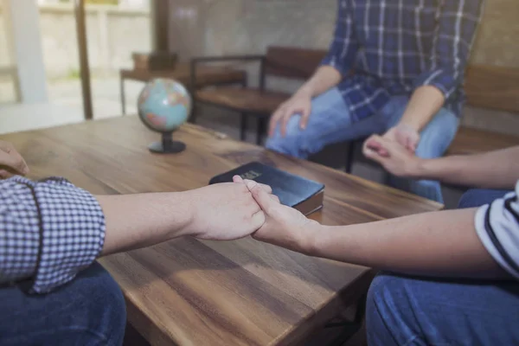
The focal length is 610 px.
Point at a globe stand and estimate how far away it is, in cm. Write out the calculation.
Position in the image: (167, 145)
Endpoints: (148, 147), (185, 144)
Span in the image = √((185 - 148)² + (147 - 144)²) = 37 px
Actual span ≈ 8.2 cm
Distance = focal length × actual span / span in the image = 610 × 8.2 / 37 = 135.2 cm
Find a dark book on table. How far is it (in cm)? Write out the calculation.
Position in the image: (281, 185)
Endpoints: (214, 176), (323, 199)
Span in the image = √((323 - 214)² + (199 - 176)²) = 111 px
Actual span ≈ 19.7 cm
Distance = focal length × actual span / span in the image = 610 × 19.7 / 111 = 108.3 cm
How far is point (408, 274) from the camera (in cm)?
84.1
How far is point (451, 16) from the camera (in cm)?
145.2
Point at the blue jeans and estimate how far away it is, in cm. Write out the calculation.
Position in the image: (348, 130)
Endpoints: (277, 130), (450, 144)
Span in the image = √((450 - 277)² + (144 - 130)²) = 174 px
Actual span ≈ 46.0 cm
Distance = focal length × actual span / span in the image = 610 × 46.0 / 174 = 161.3 cm
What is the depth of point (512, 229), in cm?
76.7
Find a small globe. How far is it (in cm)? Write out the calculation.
Position in the image: (164, 112)
Endpoints: (162, 79), (168, 152)
Span in the image = √((168 - 162)² + (152 - 79)²) = 73 px
Actual span ≈ 15.8 cm
Distance = focal length × actual span / span in the image = 610 × 15.8 / 73 = 132.0 cm
